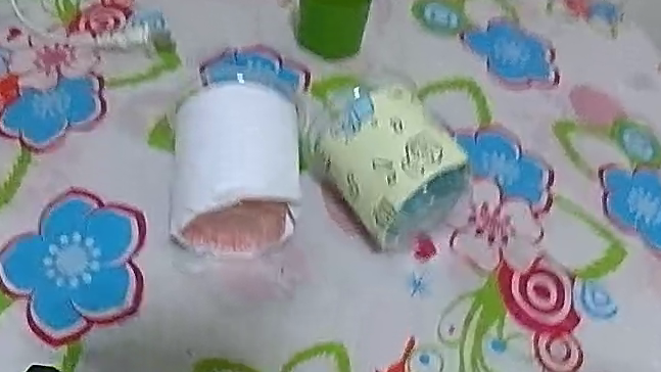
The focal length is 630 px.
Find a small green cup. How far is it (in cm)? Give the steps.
Position in the image: (332, 15)
Edges: (297, 10), (368, 21)
Span in the image = √((368 - 297)² + (21 - 10)²) = 72 px
Actual span ≈ 5.2 cm
Distance = focal length · actual span / span in the image = 630 · 5.2 / 72 = 45.5 cm
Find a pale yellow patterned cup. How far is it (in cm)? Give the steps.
Position in the image: (393, 161)
Edges: (334, 191), (429, 112)
Span in the image = √((429 - 334)² + (191 - 112)²) = 124 px
Actual span ≈ 6.6 cm
Distance = focal length · actual span / span in the image = 630 · 6.6 / 124 = 33.5 cm
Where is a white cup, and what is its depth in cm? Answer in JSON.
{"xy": [233, 161], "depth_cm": 29.8}
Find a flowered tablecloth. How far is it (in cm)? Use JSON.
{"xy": [128, 353], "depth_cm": 29.1}
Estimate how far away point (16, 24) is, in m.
0.446
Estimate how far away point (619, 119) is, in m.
0.462
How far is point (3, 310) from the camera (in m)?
0.294
